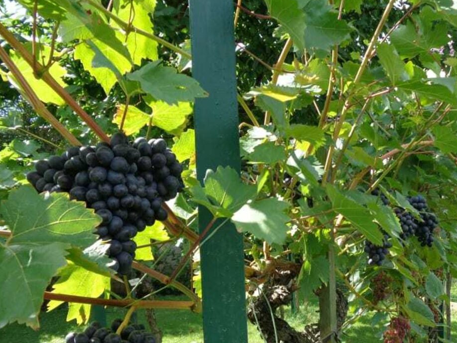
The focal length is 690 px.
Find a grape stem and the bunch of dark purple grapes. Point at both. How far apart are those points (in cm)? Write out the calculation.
Grape stem: at (120, 301), depth ≈ 94.0 cm
Bunch of dark purple grapes: at (115, 187), depth ≈ 78.6 cm
Difference in the image plane ≈ 15.0 cm
Depth difference = 94.0 - 78.6 = 15.4 cm
Distance = sqrt(difference in the image plane^2 + depth difference^2) = sqrt(15.0^2 + 15.4^2) = 21.5 cm
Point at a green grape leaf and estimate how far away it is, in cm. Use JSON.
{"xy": [48, 219], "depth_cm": 74.1}
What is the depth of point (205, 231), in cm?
88.3
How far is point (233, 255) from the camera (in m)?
0.922
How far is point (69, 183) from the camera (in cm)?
80.5
